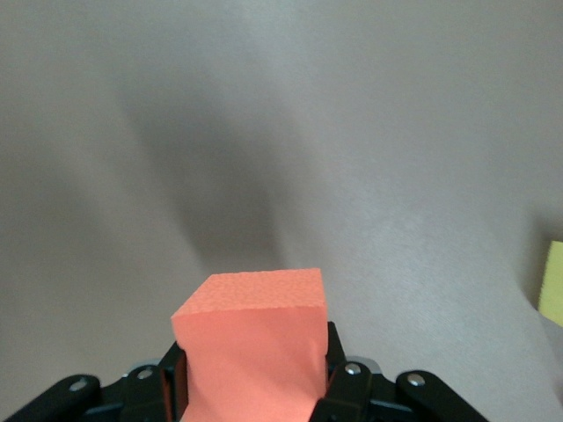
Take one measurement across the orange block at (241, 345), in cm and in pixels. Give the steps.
True size ≈ 5.7 cm
Edge pixels: (179, 345), (326, 345)
Size in the image = 326 - 179 = 147 px
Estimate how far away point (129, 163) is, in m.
0.292
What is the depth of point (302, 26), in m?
0.272
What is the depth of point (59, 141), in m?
0.297
